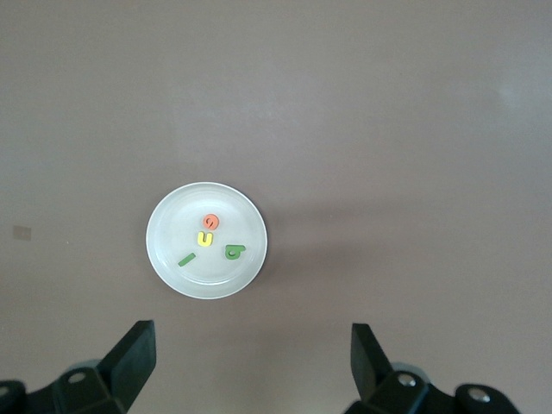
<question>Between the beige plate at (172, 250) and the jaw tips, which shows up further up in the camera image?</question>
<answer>The beige plate at (172, 250).</answer>
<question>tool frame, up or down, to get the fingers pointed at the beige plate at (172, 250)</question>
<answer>down</answer>
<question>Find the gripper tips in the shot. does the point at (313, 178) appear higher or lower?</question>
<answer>Higher.</answer>
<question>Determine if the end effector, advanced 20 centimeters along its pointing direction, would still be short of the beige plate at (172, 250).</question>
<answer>Yes.</answer>
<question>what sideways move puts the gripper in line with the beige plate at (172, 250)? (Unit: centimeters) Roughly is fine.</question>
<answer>left 17</answer>
